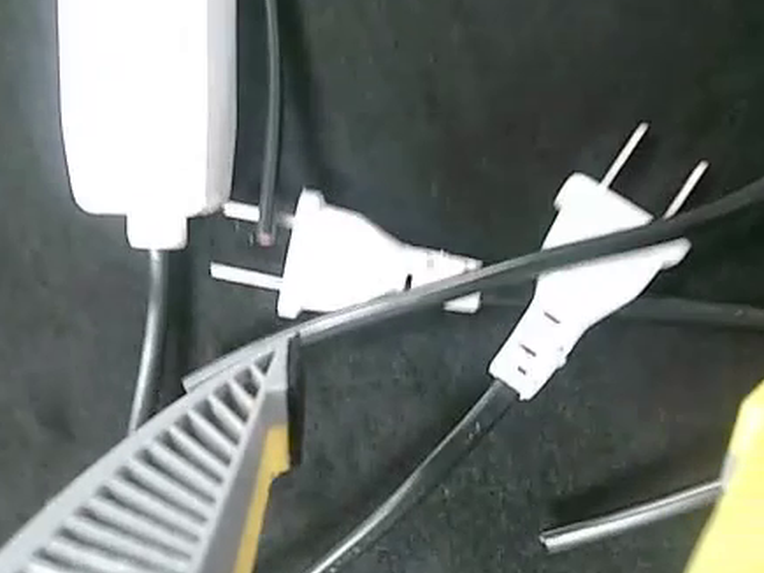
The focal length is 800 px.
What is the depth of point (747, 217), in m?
0.149
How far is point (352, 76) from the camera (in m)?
0.160
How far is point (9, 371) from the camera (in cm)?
17.9
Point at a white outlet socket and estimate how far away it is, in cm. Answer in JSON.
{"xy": [148, 78], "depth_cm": 14.8}
